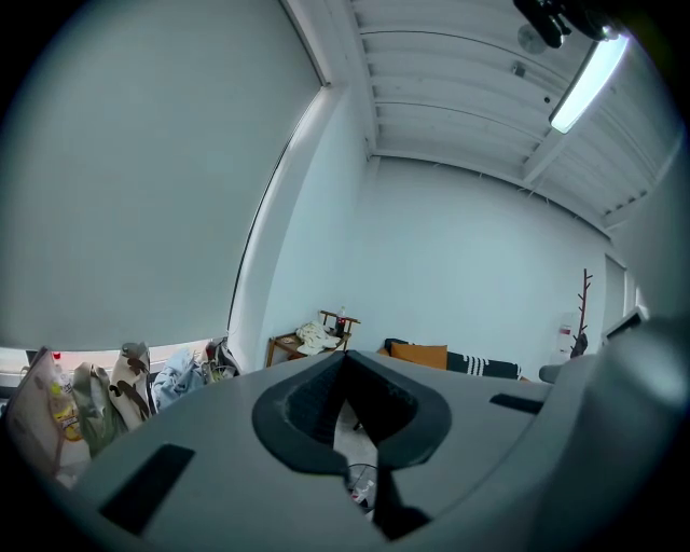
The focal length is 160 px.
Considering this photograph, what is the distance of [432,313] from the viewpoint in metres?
1.447

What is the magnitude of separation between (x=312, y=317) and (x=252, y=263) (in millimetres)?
638

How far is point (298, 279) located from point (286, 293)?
0.123 m

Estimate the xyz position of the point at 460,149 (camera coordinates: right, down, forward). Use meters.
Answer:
(1.415, -1.471, 1.401)

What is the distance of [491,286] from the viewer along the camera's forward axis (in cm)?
133.7

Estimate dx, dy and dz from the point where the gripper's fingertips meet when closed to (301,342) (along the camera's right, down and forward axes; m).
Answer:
(-0.240, 0.345, 0.765)

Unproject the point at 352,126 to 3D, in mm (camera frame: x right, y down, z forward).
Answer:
(88, -1271, 1133)

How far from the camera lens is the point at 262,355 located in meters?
0.749

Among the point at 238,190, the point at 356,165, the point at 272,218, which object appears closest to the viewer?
the point at 238,190

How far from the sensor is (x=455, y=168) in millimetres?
1555

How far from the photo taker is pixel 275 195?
2.672ft

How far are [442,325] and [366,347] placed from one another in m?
0.794

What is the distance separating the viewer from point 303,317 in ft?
3.613

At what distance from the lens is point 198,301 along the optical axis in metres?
0.578

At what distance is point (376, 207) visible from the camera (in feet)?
5.684

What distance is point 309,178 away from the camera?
0.818 m

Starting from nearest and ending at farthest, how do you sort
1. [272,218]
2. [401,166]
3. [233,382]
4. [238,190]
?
[233,382] → [238,190] → [272,218] → [401,166]

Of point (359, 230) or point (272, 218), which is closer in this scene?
point (272, 218)

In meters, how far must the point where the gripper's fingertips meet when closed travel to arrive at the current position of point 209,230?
0.769

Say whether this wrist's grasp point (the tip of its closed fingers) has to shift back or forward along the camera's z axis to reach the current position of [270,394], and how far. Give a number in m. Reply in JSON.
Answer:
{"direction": "back", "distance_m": 0.053}

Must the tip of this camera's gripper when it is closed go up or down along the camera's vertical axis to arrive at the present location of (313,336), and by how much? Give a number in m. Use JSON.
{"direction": "down", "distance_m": 0.320}

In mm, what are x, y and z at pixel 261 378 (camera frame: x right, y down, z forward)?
(-41, 54, 69)

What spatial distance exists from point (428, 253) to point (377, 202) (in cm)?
79.8

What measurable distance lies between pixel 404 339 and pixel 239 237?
1587mm

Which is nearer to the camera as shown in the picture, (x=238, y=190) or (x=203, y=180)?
(x=203, y=180)

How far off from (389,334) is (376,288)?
482 millimetres
